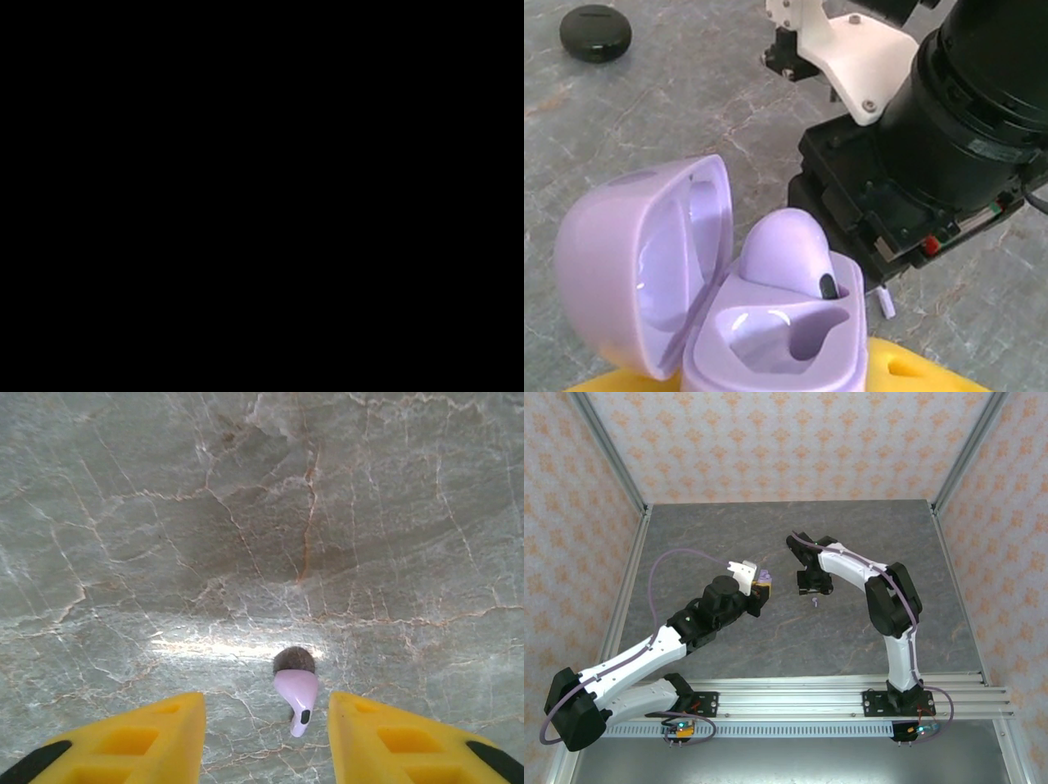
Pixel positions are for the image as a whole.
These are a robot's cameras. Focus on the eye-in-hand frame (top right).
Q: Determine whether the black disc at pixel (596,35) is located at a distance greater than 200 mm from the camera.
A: yes
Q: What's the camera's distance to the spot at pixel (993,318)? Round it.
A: about 36 cm
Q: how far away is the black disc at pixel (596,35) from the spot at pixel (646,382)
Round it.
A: about 36 cm
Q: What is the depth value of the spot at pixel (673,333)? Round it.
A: about 7 cm
